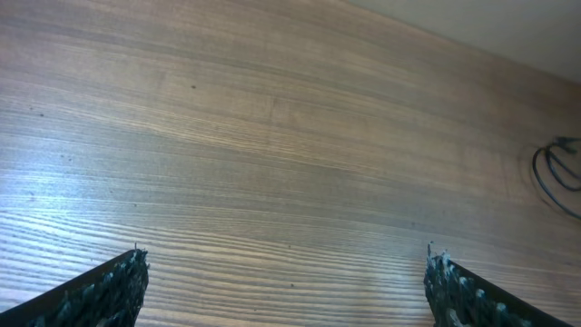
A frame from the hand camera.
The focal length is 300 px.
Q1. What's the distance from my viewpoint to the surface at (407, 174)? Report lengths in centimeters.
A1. 49.5 centimetres

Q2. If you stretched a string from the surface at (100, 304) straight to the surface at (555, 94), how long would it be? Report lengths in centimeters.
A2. 100.8 centimetres

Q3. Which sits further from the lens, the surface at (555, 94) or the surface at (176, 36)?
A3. The surface at (555, 94)

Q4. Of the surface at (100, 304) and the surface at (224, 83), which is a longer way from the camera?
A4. The surface at (224, 83)

